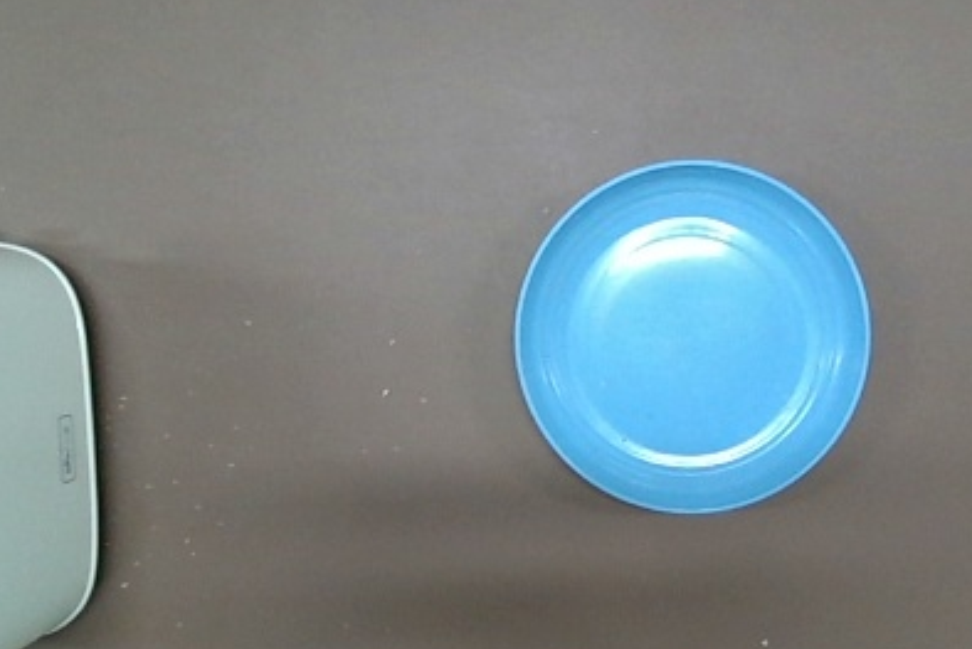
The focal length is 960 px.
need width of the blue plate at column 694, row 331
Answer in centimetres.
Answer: 19.8 cm
